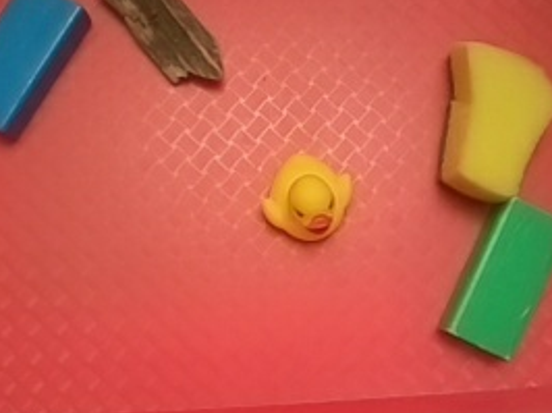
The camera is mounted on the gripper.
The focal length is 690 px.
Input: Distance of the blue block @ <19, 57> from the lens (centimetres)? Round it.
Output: 28cm from the camera.
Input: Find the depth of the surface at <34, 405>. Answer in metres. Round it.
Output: Somewhere near 0.27m.
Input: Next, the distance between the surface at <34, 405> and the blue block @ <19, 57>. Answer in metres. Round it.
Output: Straight line: 0.14m.
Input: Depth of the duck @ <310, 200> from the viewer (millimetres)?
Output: The camera is 274mm from the duck @ <310, 200>.
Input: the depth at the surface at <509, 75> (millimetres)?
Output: 263mm or so.
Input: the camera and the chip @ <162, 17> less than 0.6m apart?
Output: yes
